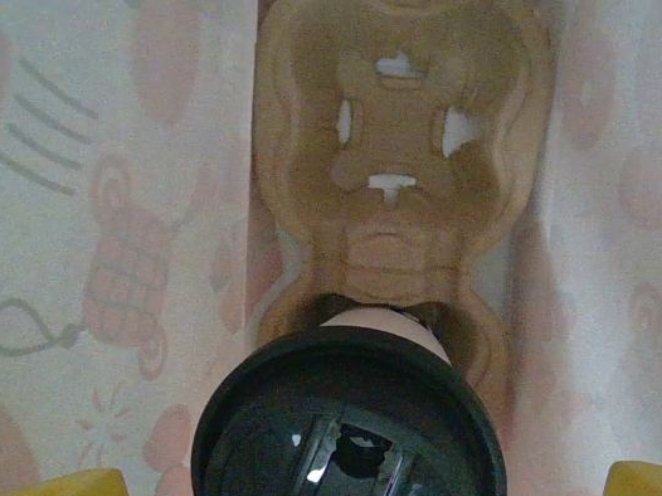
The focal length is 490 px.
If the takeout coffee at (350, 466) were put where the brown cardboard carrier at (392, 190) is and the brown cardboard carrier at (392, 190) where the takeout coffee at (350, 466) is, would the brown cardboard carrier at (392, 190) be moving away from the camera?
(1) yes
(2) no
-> (2) no
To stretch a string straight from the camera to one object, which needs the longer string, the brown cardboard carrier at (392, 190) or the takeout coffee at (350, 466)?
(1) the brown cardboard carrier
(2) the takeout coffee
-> (1) the brown cardboard carrier
